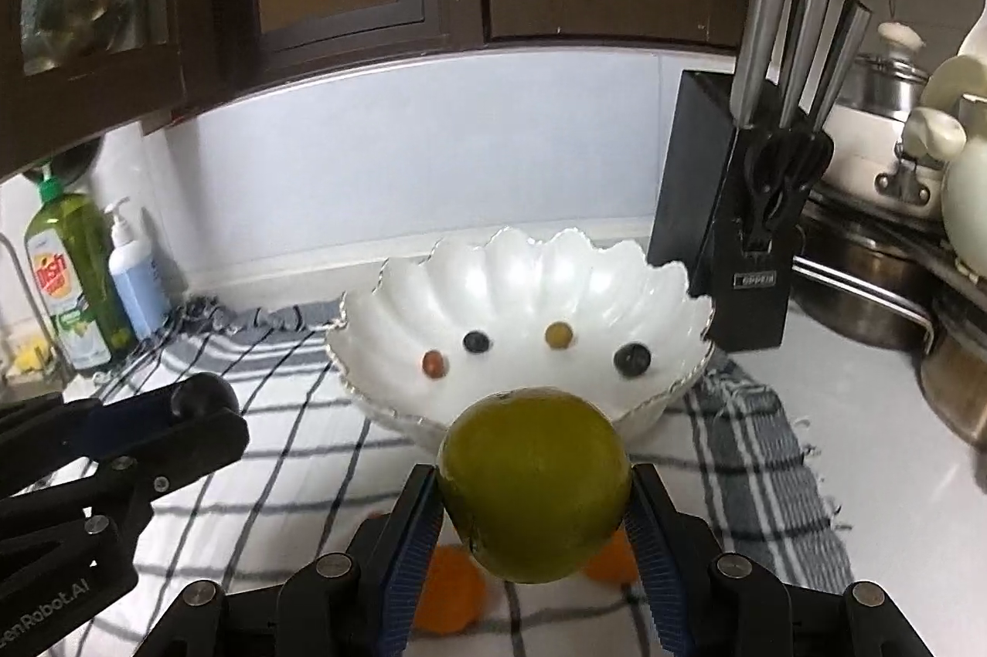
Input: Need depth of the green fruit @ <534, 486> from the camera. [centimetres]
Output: Around 9.9 centimetres.
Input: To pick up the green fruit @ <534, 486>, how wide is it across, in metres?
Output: Around 0.044 metres.
